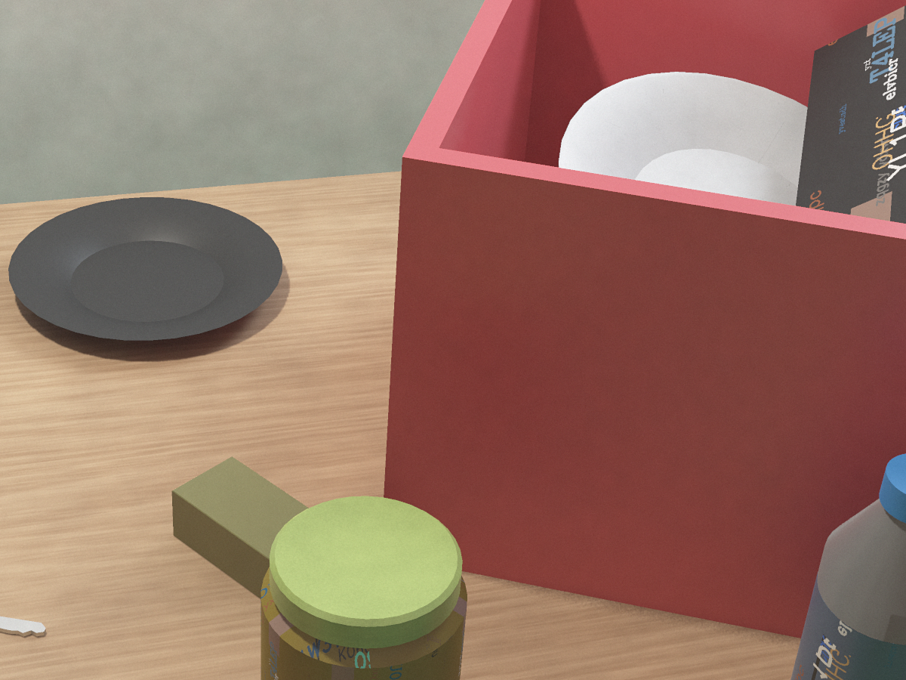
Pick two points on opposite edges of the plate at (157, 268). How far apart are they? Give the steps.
True size ≈ 15.9 cm
Edges: (8, 268), (281, 268)
Size in the image = 281 − 8 = 273 px
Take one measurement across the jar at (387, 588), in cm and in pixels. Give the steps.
True size ≈ 7.9 cm
Edges: (261, 588), (465, 588)
Size in the image = 465 − 261 = 204 px
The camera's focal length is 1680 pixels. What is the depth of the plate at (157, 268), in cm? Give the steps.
Depth = focal length × true size ÷ size in the image = 1680 × 15.9 ÷ 273 = 97.8 cm
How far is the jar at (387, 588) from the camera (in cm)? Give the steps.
Depth = focal length × true size ÷ size in the image = 1680 × 7.9 ÷ 204 = 65.1 cm
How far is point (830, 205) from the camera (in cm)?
81.0
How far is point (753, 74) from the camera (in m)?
0.951
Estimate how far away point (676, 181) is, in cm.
87.1
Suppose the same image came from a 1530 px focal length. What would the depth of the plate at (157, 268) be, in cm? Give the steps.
Depth = focal length × true size ÷ size in the image = 1530 × 15.9 ÷ 273 = 89.1 cm
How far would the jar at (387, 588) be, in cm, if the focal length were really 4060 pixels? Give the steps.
Depth = focal length × true size ÷ size in the image = 4060 × 7.9 ÷ 204 = 157.2 cm
